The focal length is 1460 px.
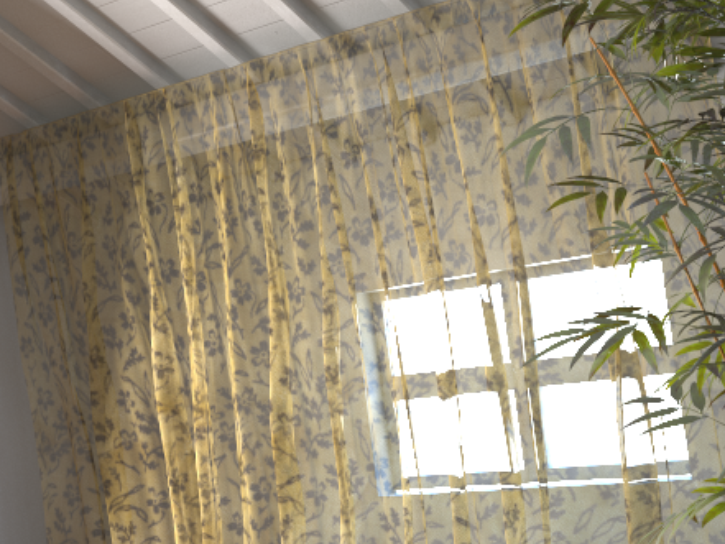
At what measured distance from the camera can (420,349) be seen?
14.5m

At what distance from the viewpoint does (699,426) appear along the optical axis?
1234 centimetres

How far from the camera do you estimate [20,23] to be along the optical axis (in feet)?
20.5

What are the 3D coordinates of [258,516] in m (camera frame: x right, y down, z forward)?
(-1.10, 2.60, 15.47)

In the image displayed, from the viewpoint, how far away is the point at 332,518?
48.9 ft

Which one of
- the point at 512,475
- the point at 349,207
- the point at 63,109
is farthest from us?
the point at 512,475

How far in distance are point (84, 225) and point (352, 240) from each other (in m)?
7.73

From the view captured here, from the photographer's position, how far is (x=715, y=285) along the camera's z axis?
1249 centimetres

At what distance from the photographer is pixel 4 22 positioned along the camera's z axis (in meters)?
6.21

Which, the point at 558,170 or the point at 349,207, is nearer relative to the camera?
the point at 558,170

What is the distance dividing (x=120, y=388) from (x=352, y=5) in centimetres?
1162

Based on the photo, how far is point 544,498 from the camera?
18356mm

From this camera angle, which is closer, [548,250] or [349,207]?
[548,250]

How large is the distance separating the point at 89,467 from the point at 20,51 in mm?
11501

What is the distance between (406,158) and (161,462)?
23.6 ft

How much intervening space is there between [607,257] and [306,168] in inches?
217

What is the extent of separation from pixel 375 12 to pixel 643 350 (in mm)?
2391

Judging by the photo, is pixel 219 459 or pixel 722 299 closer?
pixel 722 299

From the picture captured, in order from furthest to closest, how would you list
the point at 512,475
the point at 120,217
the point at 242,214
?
the point at 512,475
the point at 120,217
the point at 242,214

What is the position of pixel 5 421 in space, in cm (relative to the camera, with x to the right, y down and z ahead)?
(-183, 77, 735)

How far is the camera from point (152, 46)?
20.6 feet

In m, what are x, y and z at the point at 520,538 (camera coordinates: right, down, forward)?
(1.87, 3.18, 17.71)

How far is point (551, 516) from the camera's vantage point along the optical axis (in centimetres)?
1323
